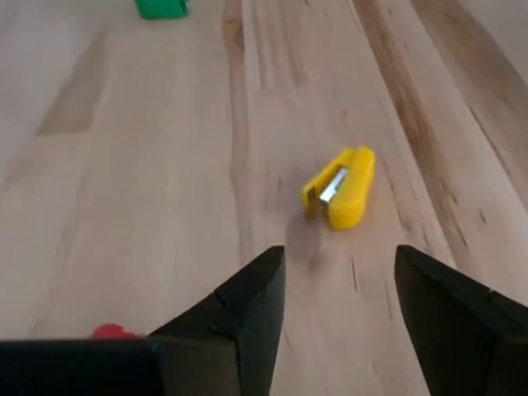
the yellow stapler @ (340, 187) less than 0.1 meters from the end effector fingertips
Yes.
